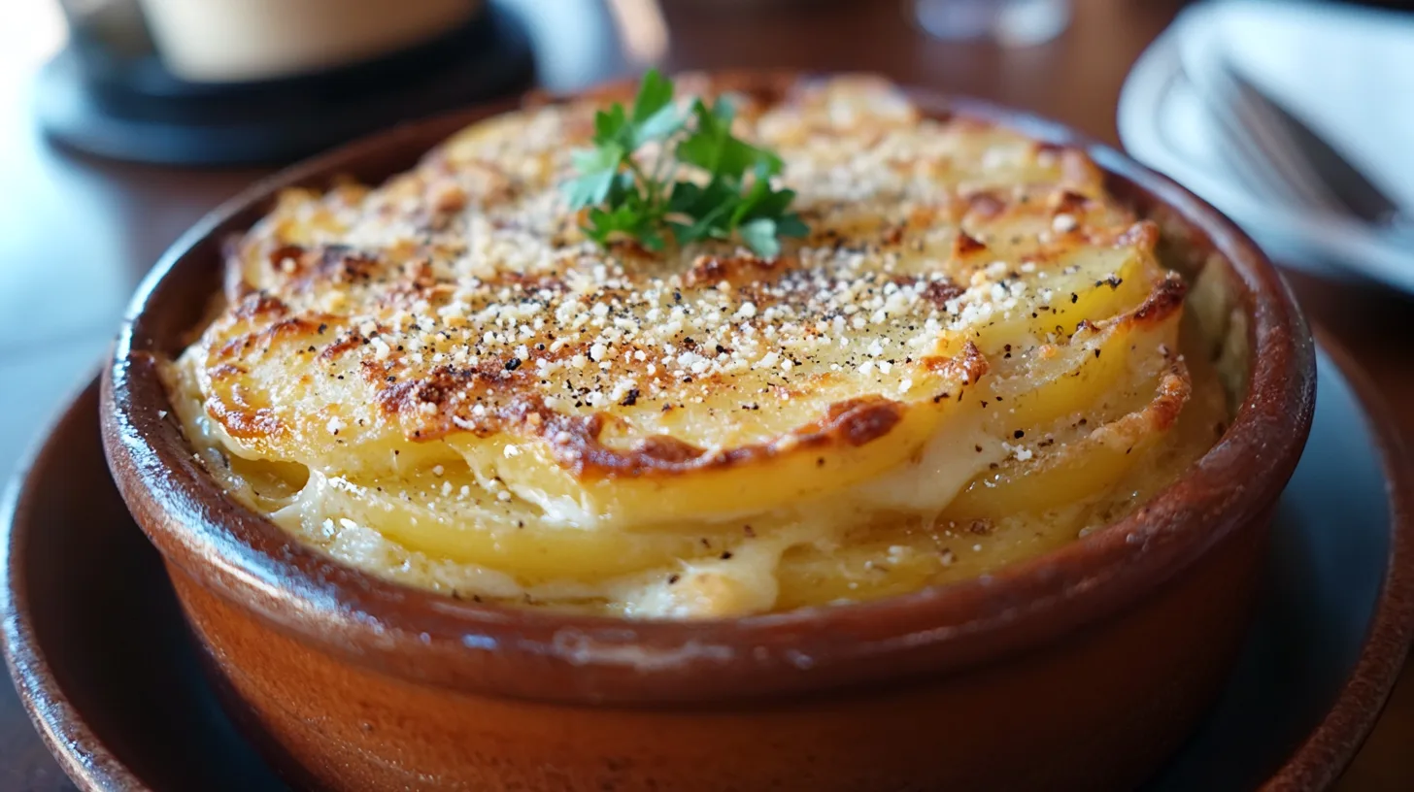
> distance from camera to the parsley sprig (inches)? Answer in JSON.
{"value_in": 11.2}
> I want to know how far the dish rim seen at 704,646 is from the camera. Give it in inches. Answer in JSON.
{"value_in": 8.2}
> depth from camera for the surface at 1148,670
Give it in inches. Answer in JSON.
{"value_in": 9.2}
> Give an estimate of the distance between the parsley sprig seen at 672,197 and the dish rim seen at 704,646. Give it in inches. Answer in JSON.
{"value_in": 3.9}
> The surface at 803,97: less than 30 inches from camera? Answer in JSON.
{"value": true}
> Looking at this photo, what's the depth of the surface at 580,361 (inches)? Answer in JSON.
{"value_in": 9.8}
> I want to know how far the surface at 480,581 is from the camera. Give it in inches. Answer in JSON.
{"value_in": 9.0}
